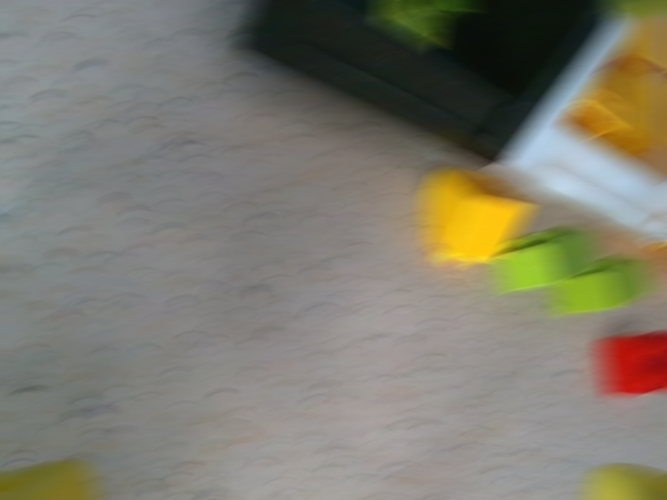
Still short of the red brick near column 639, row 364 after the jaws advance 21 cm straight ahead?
no

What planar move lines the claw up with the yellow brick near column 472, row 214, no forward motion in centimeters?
5.6 to the right and 1.1 up

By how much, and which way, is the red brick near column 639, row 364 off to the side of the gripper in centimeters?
16.1 to the right

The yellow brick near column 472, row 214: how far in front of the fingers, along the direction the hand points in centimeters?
14.0

